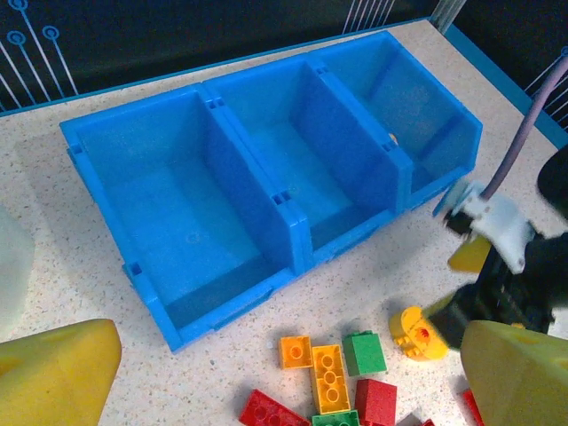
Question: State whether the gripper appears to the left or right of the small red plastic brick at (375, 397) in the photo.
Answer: left

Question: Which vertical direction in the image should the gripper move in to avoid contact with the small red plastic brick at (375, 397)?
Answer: up

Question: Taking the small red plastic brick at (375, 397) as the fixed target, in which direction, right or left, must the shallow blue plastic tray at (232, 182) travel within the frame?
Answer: right

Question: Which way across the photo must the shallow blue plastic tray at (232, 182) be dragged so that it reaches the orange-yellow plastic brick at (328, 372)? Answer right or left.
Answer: right

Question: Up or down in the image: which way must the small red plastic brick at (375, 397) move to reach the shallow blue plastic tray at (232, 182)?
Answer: up

